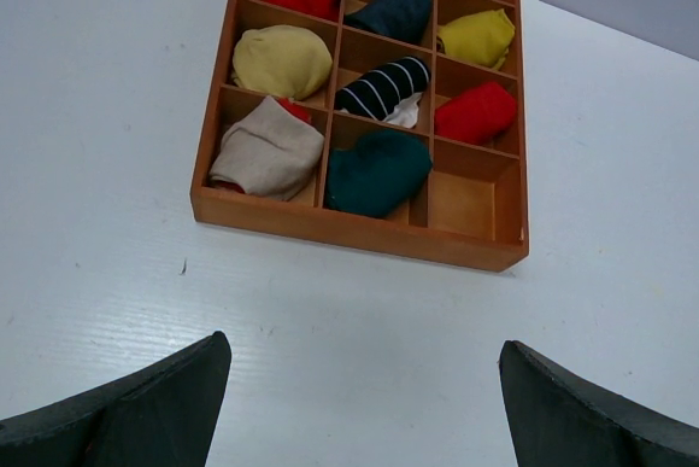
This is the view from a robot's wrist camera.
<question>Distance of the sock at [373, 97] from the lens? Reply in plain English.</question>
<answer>It's roughly 383 millimetres from the lens.</answer>
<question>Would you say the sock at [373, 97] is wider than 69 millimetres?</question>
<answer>Nope</answer>
